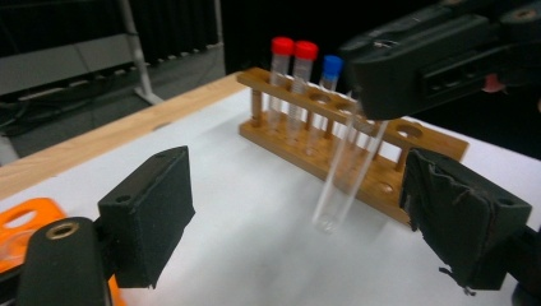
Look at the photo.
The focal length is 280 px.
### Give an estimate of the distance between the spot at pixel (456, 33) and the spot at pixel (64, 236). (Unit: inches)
4.7 inches

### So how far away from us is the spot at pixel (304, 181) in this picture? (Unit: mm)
309 millimeters

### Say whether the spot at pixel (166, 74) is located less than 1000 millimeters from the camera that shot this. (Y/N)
N

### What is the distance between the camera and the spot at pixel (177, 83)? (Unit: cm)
196.2 centimeters

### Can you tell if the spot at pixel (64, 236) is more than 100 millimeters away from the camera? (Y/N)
N

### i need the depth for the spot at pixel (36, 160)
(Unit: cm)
35.5 centimeters

